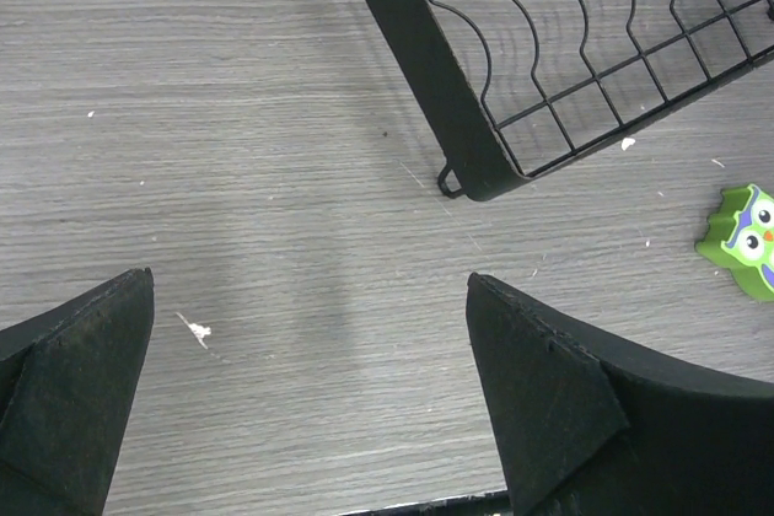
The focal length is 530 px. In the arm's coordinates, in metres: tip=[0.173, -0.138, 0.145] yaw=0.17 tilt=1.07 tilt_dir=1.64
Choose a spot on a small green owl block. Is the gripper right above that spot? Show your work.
Small green owl block: at (759, 242)
Where the gripper would land: (262, 304)
Offset right in the picture: about 0.292 m
Offset up in the picture: about 0.038 m
Picture right, in the arm's axes = (cos(yaw), sin(yaw)) = (cos(0.17), sin(0.17)) = (0.986, 0.169)
Picture up, in the arm's axes = (-sin(yaw), cos(yaw)) = (-0.169, 0.986)
Move = offset right * picture right + offset up * picture up = 0.292 * (0.986, 0.169) + 0.038 * (-0.169, 0.986) = (0.281, 0.087) m
New position = tip + move = (0.173, -0.138) + (0.281, 0.087) = (0.454, -0.051) m
Length of the move = sqrt(0.281^2 + 0.087^2) = 0.294 m
Lined up (within 0.02 m)? 0.294 >= 0.02, so no
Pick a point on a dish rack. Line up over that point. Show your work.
Dish rack: at (564, 30)
Where the gripper would land: (262, 304)
Offset right in the picture: about 0.185 m
Offset up in the picture: about 0.171 m
Picture right, in the arm's axes = (cos(yaw), sin(yaw)) = (cos(0.17), sin(0.17)) = (0.986, 0.169)
Picture up, in the arm's axes = (-sin(yaw), cos(yaw)) = (-0.169, 0.986)
Move = offset right * picture right + offset up * picture up = 0.185 * (0.986, 0.169) + 0.171 * (-0.169, 0.986) = (0.154, 0.200) m
New position = tip + move = (0.173, -0.138) + (0.154, 0.200) = (0.327, 0.062) m
Length of the move = sqrt(0.154^2 + 0.200^2) = 0.252 m
Lined up to begin with (within 0.02 m)? 0.252 >= 0.02, so no
